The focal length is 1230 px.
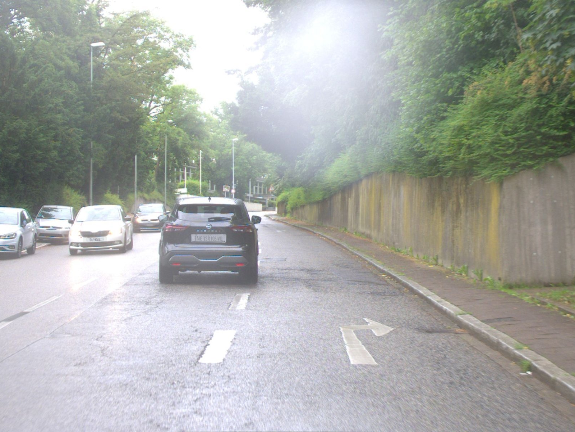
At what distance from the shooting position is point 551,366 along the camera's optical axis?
1087cm

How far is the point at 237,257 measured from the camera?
21.6 meters

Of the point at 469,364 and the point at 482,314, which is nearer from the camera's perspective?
the point at 469,364

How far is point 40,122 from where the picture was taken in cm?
4842

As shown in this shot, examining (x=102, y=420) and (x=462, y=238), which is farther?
(x=462, y=238)

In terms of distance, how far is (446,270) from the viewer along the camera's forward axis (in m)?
25.4

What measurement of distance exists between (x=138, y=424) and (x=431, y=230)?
22.2 metres

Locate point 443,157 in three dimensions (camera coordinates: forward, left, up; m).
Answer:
(25.67, -3.24, 1.21)

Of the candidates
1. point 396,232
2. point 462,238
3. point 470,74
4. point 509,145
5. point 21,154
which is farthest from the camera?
point 21,154

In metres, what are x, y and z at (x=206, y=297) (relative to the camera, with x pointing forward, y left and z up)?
(19.25, 1.27, -1.27)

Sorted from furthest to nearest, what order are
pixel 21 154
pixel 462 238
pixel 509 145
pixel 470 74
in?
pixel 21 154
pixel 462 238
pixel 470 74
pixel 509 145

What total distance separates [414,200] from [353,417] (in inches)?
1029

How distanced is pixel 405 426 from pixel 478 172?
15.2m

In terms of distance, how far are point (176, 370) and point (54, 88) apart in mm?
39838

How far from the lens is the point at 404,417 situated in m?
8.81

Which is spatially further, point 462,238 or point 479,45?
point 462,238

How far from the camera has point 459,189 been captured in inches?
1010

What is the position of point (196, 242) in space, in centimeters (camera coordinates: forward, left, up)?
(2163, 160, -45)

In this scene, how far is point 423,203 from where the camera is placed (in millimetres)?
32327

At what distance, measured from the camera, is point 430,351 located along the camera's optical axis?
12.7 meters

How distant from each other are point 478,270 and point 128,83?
57646 mm

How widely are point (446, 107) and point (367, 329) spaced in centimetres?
964

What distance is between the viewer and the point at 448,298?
60.8 feet
